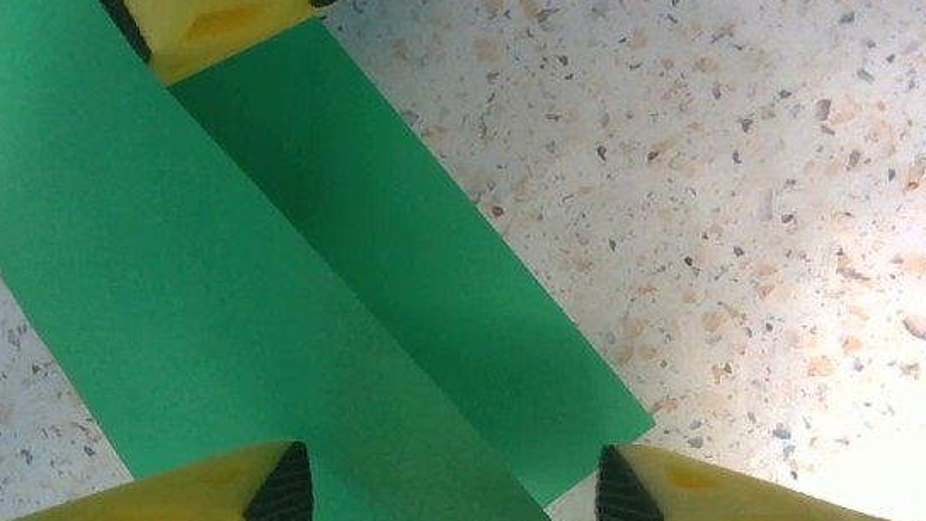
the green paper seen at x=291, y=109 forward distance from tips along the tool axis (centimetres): 6.5
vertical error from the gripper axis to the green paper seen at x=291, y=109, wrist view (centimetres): up by 3.3
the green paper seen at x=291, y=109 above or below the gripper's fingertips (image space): above
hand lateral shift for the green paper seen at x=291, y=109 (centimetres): left by 3.4
